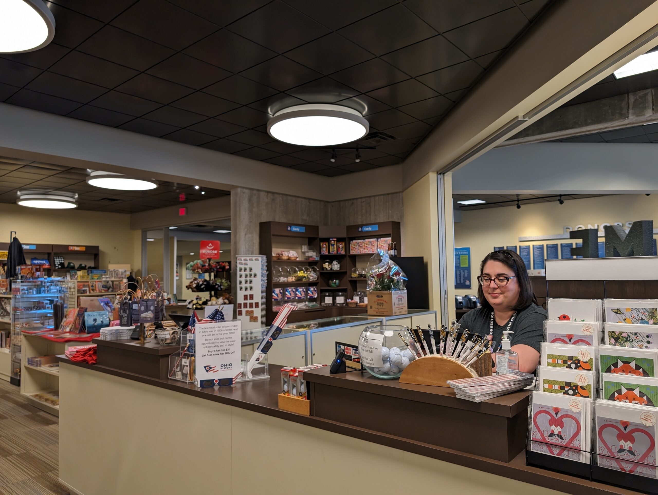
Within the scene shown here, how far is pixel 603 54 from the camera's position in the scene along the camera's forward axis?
2951mm

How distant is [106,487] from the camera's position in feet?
9.90

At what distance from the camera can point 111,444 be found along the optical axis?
3.03 metres

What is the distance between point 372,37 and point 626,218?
6.63 meters

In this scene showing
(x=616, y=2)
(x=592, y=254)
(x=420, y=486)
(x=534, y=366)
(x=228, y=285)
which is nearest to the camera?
(x=420, y=486)

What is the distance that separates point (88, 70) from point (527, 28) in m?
3.94

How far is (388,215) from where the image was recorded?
26.5 ft

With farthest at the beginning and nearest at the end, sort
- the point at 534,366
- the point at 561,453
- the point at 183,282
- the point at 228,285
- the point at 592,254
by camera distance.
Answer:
the point at 183,282, the point at 228,285, the point at 592,254, the point at 534,366, the point at 561,453

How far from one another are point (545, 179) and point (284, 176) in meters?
4.37

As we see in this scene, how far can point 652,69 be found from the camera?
4.41m

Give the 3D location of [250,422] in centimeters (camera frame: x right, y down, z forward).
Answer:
(-39, 87, 221)

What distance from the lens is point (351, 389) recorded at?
1.83 meters

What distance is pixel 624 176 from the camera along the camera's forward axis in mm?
6641

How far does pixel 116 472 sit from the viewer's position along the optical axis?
295 centimetres

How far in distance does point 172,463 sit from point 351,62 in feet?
11.6

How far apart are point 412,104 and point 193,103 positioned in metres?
2.52

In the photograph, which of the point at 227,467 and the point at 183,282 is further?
the point at 183,282

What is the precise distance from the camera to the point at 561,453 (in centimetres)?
131

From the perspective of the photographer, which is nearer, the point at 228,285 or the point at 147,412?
the point at 147,412

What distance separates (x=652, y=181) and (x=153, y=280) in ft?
23.0

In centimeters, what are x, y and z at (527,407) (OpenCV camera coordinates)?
(68, 55, 152)

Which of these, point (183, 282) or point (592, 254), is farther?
point (183, 282)

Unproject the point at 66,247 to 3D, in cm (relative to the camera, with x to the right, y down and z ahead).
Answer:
(-659, -1, 1116)
